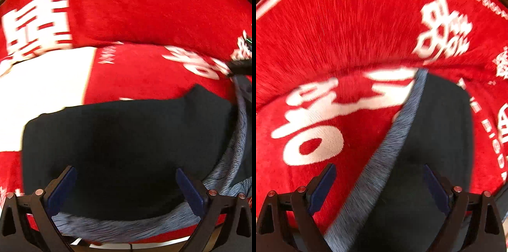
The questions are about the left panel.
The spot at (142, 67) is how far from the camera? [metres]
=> 0.245 metres
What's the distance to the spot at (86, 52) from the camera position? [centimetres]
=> 30.0 centimetres
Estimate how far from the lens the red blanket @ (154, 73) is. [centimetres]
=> 23.1 centimetres
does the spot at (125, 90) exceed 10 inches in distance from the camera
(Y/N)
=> N
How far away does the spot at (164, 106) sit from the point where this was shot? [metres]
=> 0.154 metres
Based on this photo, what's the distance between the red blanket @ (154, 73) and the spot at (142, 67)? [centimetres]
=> 3.5 centimetres
